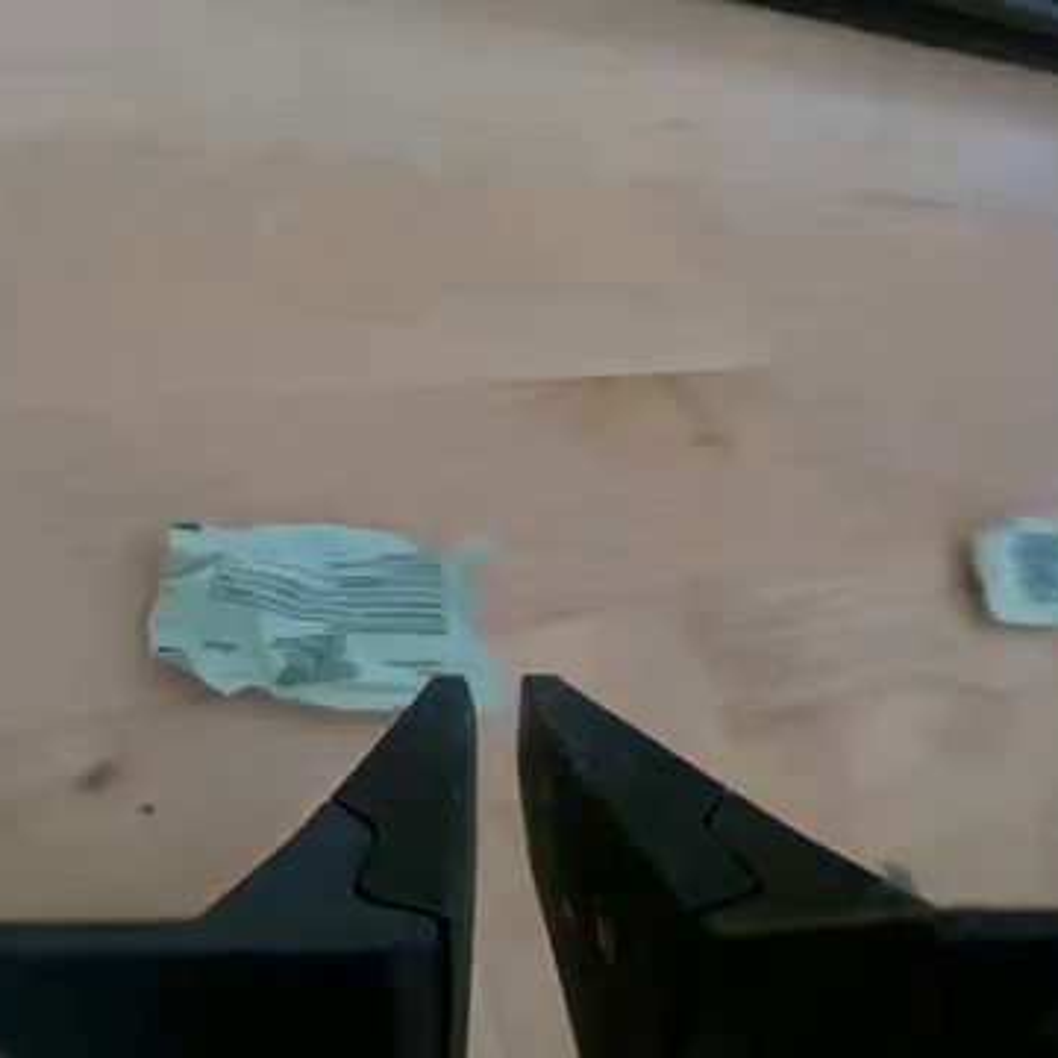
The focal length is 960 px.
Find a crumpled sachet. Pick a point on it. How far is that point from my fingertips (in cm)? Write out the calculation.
Where the fingertips would meet: at (489, 705), depth: about 11.0 cm
Crumpled sachet: at (312, 615), depth: about 14.7 cm
Ahead = object depth - fingertip depth = 14.7 - 11.0 = 3.7 cm
Right of the fingertips: about -2.4 cm
Down from the fingertips: about -0.7 cm
Distance = sqrt(ahead^2 + right^2 + down^2) = sqrt(3.7^2 + (-2.4)^2 + (-0.7)^2) = 4.5 cm
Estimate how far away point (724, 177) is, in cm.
23.3
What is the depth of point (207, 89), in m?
0.172
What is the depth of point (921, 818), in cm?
19.3
